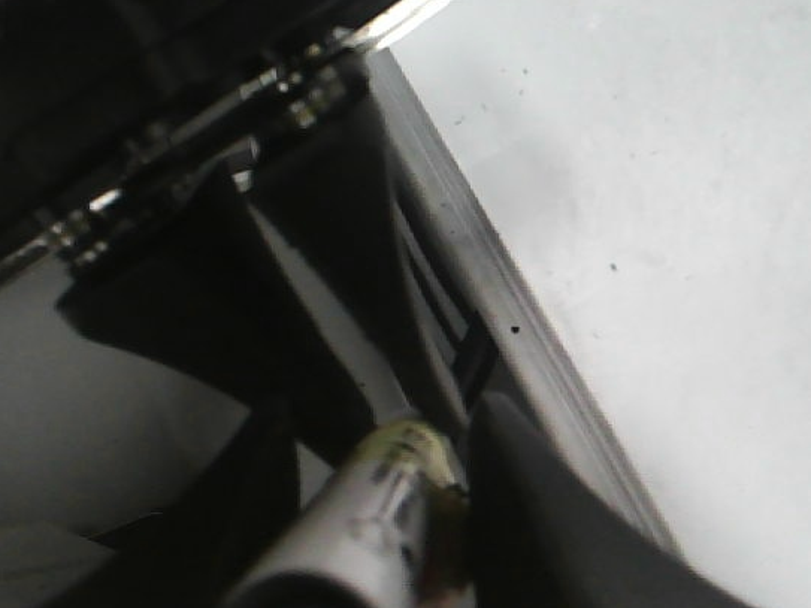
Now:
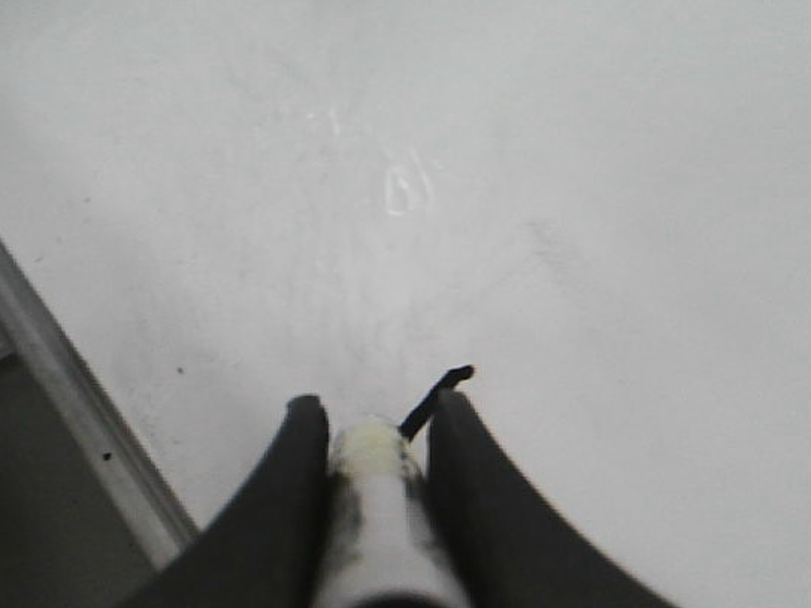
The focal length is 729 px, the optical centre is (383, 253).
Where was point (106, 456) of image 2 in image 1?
[515, 329]
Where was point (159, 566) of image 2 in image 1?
[564, 448]
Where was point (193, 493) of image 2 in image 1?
[607, 390]
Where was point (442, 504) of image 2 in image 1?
on the gripper
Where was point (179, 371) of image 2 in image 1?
[612, 266]
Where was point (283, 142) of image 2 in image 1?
[802, 43]
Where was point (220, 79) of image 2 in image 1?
out of view
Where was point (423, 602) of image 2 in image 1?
on the gripper
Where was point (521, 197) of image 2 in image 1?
out of view
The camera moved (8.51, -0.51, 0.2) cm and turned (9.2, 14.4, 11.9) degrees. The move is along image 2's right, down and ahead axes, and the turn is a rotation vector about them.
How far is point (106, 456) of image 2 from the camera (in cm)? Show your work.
In image 1: (515, 329)
Lens distortion: small
Without the rotation = (515, 329) rotated by (-9.2, -14.4, -11.9) degrees = (358, 437)
Parallax in x = 358 - 106 = 252 px
Pixels from centre = 358 - 383 = -25 px
Depth = (focal length * move right - pixels from centre * move ahead) / parallax = (729 * 8.51 - (-25) * 0.2) / 252 = (6203.79 - (-5)) / 252 = 6208.79 / 252 = 24.6 cm
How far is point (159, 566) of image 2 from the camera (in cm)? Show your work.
In image 1: (564, 448)
Lens distortion: small
Without the rotation = (564, 448) rotated by (-9.2, -14.4, -11.9) degrees = (431, 546)
Parallax in x = 431 - 159 = 272 px
Pixels from centre = 431 - 383 = 48 px
Depth = (focal length * move right - pixels from centre * move ahead) / parallax = (729 * 8.51 - 48 * 0.2) / 272 = (6203.79 - 9.6) / 272 = 6194.19 / 272 = 22.8 cm
